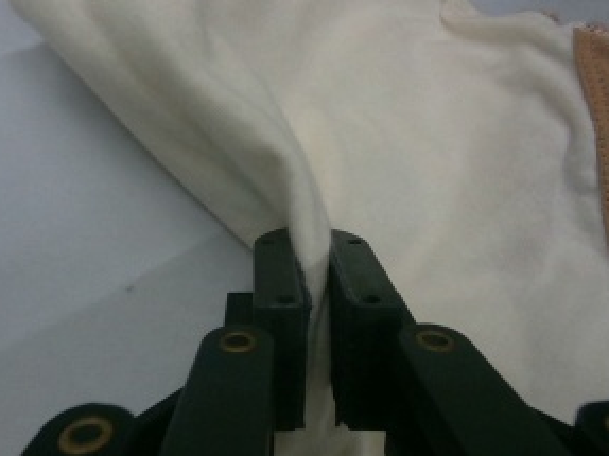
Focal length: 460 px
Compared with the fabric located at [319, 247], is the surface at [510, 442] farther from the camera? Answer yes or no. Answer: No
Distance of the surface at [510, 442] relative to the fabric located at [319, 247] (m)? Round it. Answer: Around 0.05 meters
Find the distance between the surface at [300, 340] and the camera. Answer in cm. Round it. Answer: Around 7 centimeters
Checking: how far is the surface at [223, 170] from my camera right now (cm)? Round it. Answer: Around 9 centimeters
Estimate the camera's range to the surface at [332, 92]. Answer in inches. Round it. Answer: Around 5 inches
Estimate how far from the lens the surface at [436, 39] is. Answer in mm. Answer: Around 146 millimeters
